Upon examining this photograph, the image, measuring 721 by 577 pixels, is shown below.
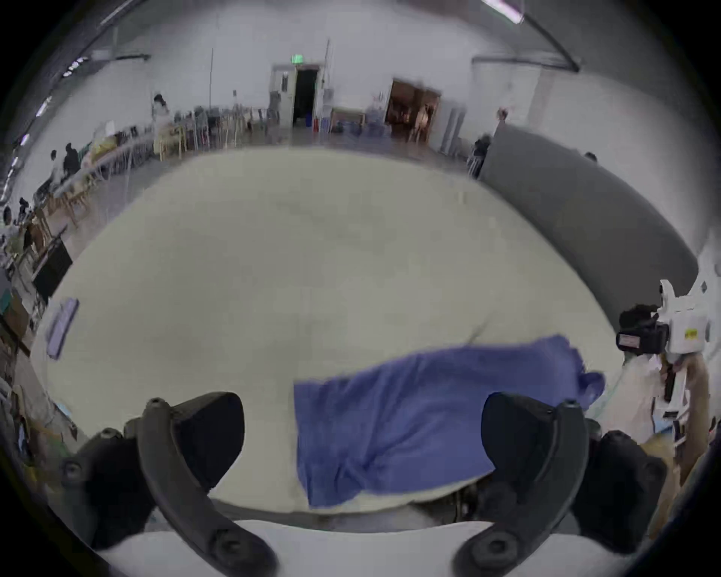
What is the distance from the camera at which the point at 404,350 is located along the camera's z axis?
32.8 cm

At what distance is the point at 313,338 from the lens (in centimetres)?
31.7

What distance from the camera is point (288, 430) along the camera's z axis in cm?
22.1

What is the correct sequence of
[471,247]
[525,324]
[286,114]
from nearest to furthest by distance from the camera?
[525,324] < [471,247] < [286,114]

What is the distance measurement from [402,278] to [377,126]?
20.472ft

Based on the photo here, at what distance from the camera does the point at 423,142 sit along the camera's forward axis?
20.021ft

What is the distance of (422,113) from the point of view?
17.704ft

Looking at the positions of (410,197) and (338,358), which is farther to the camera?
(410,197)

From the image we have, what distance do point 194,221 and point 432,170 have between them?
133.2cm

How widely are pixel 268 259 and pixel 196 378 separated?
26.9 centimetres

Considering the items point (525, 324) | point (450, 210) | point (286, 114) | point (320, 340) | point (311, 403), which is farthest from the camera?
point (286, 114)

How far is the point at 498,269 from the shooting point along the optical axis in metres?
0.540

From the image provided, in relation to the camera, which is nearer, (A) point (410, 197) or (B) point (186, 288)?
(B) point (186, 288)

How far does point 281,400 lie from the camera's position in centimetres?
24.6

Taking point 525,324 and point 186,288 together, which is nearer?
point 186,288

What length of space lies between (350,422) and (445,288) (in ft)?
1.097

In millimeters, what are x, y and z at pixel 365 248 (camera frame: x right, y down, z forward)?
(11, -95, 488)

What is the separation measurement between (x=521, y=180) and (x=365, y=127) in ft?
18.176

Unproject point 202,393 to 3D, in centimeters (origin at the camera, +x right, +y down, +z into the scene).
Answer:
(-22.1, 14.5, 22.1)

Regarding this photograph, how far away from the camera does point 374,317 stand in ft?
1.188

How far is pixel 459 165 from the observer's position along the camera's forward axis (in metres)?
4.967

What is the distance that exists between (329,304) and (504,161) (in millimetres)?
1399

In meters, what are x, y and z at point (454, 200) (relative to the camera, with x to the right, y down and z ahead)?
(0.428, -0.406, 0.861)
